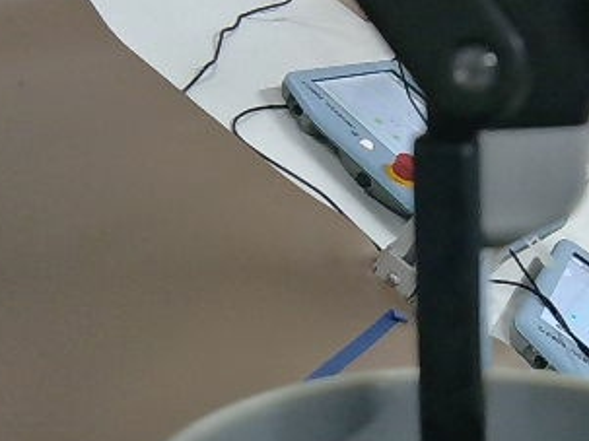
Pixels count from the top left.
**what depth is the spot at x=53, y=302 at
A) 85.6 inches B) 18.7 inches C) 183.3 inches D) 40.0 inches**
B

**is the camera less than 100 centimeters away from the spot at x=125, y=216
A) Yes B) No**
A

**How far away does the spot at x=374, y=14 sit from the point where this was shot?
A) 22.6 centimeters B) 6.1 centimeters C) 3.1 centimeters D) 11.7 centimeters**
D

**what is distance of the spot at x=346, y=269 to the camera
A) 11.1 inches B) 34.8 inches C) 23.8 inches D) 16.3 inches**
C

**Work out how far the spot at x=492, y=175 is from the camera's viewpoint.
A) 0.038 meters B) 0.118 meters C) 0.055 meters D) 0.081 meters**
B

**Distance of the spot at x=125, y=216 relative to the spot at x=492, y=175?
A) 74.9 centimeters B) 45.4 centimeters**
B

